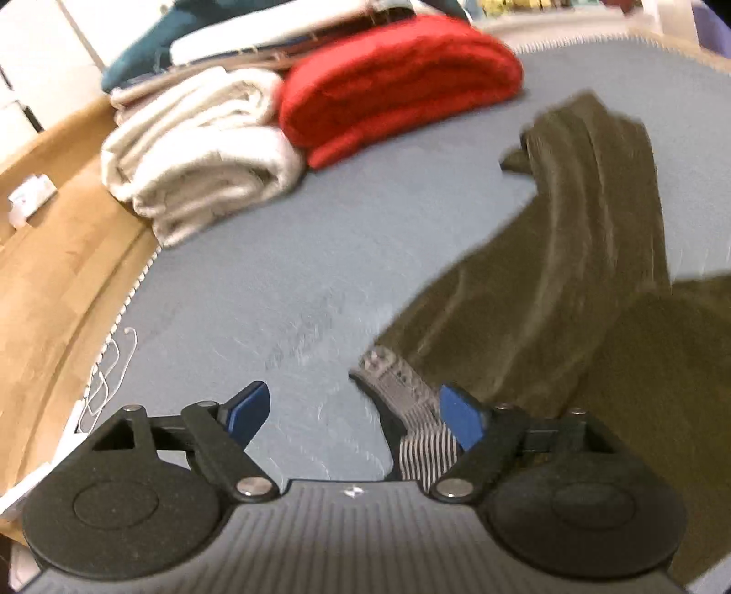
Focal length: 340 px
Question: What's the depth of point 409,91 in this frame? Reply in plain English.
Answer: Roughly 660 millimeters from the viewpoint.

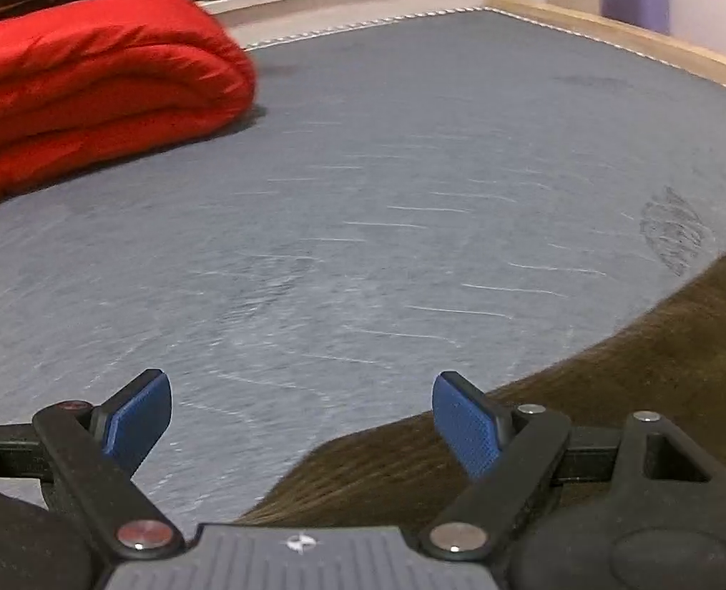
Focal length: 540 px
Question: What's the depth of point 252,264 in this frame? Reply in plain English.
Answer: Roughly 497 millimeters from the viewpoint.

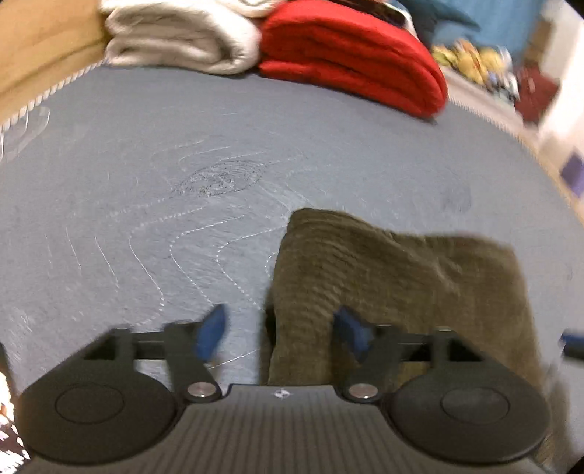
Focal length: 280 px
Question: What's the depth of point 508,231 in this frame? Reply in plain English.
Answer: Roughly 421 millimeters from the viewpoint.

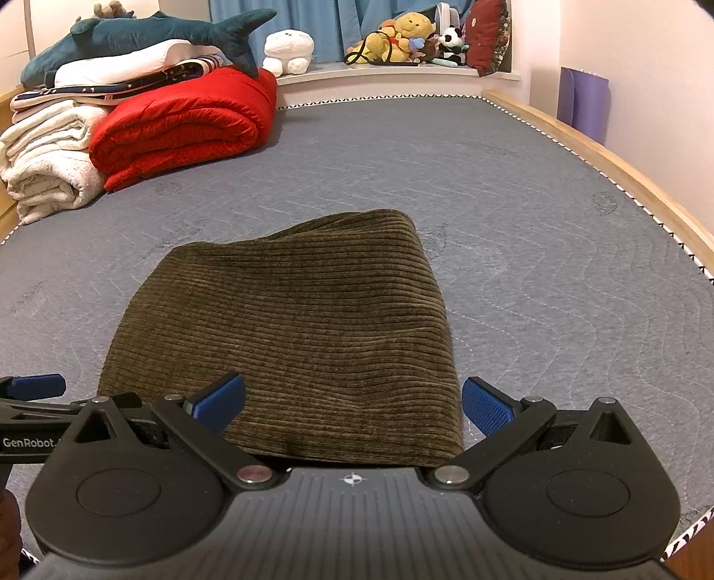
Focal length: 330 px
Question: What's the depth of point 598,254 in this frame? Reply in plain English.
Answer: Roughly 408 millimeters from the viewpoint.

